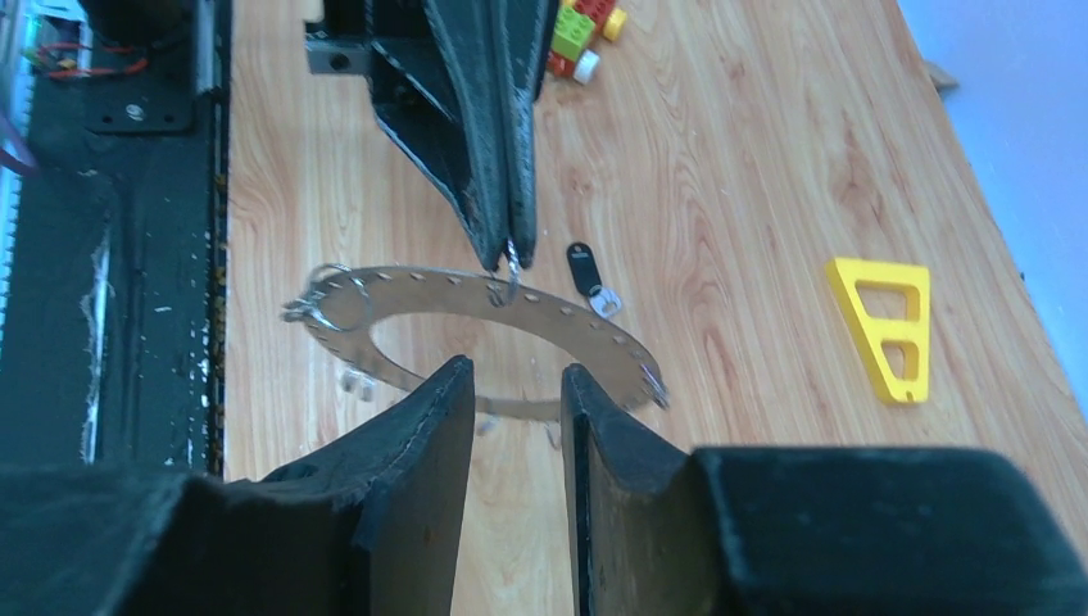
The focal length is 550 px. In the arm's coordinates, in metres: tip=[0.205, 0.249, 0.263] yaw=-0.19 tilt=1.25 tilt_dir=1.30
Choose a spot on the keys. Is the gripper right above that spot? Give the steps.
Keys: at (586, 270)
Spot straight below the gripper: (449, 458)
Offset right in the image ≈ 0.098 m
Offset up in the image ≈ 0.146 m
Image right, in the arm's axes = (cos(yaw), sin(yaw)) = (cos(-0.19), sin(-0.19)) = (0.982, -0.189)
Image up, in the arm's axes = (-sin(yaw), cos(yaw)) = (0.189, 0.982)
Move = offset right × image right + offset up × image up = 0.098 × (0.982, -0.189) + 0.146 × (0.189, 0.982) = (0.124, 0.125) m
Goal = tip + move = (0.205, 0.249) + (0.124, 0.125) = (0.329, 0.374) m
Length of the move = √(0.124² + 0.125²) = 0.176 m
Lined up (within 0.02 m)? 0.176 ≥ 0.02, so no
